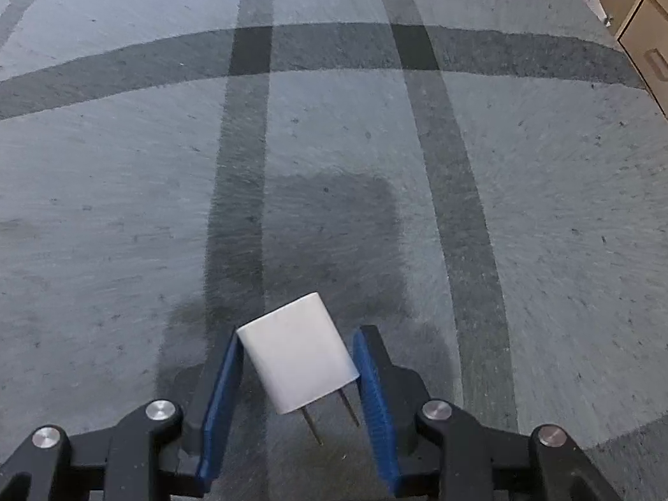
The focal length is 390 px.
1. 56 millimetres: is the small white plug charger wider than that? Yes or no?
no
2. Can you tell me which is farther away, the small white plug charger or the grey plaid bedcover?
the grey plaid bedcover
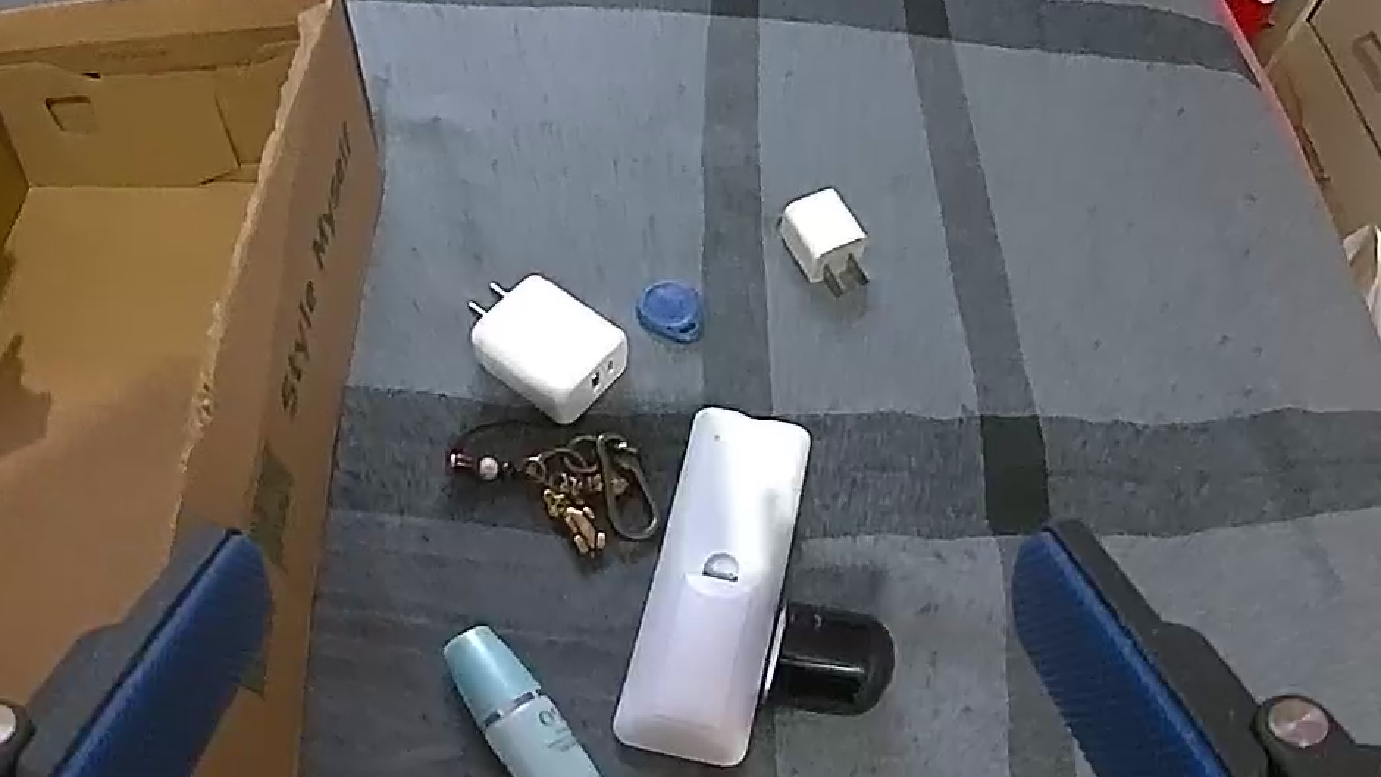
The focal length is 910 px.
3. 100 millimetres: is the large white charger seen at 551,347 wider than that? Yes or no?
no
4. Can you tell me which is farther away, the teal bottle or the large white charger seen at 551,347?
the large white charger
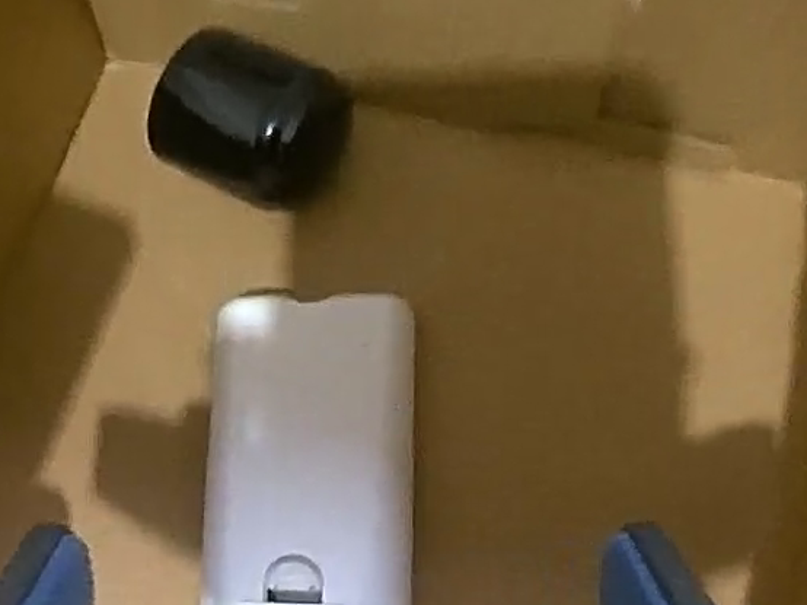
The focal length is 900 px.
5. 28 millimetres: is the black rounded cylinder wider than that? Yes or no?
yes
